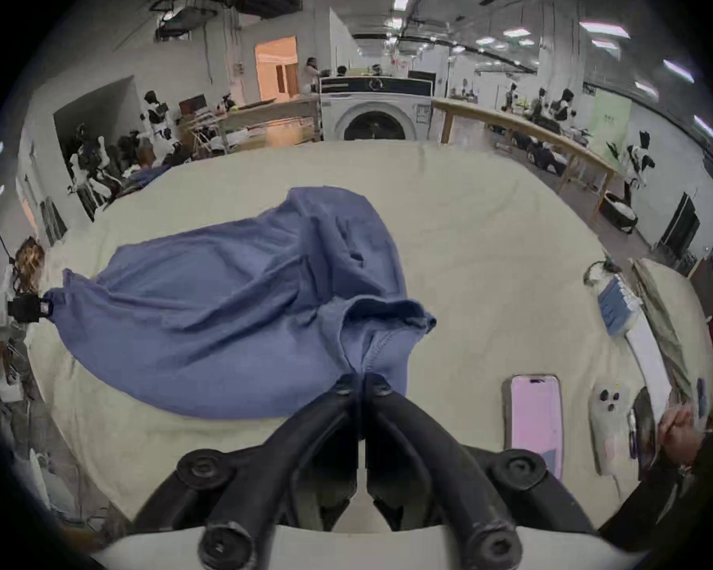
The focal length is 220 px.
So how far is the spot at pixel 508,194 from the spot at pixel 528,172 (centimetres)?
38.0
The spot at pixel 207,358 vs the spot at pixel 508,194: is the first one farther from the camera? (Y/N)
N
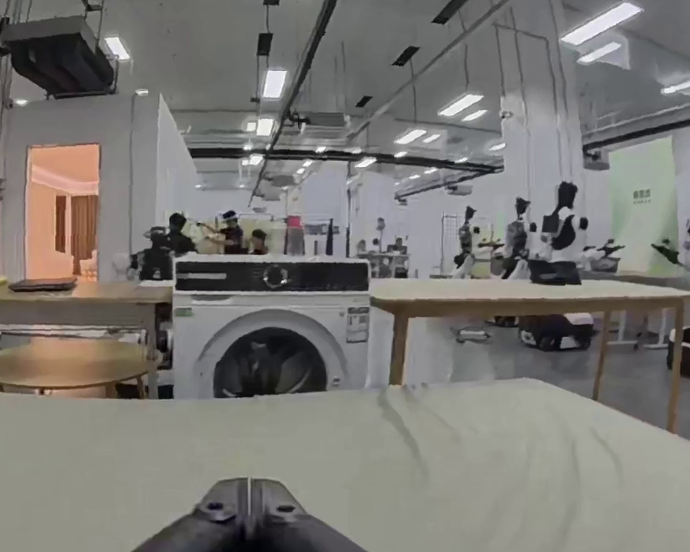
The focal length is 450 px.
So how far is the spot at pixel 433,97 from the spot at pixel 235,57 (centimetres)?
390.9
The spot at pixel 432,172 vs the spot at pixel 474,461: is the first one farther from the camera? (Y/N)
Y
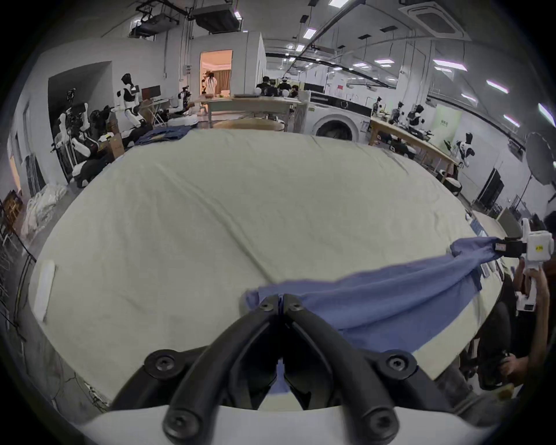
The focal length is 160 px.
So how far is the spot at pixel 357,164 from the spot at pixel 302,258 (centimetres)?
54.6
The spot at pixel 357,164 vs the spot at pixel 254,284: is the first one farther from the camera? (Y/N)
Y
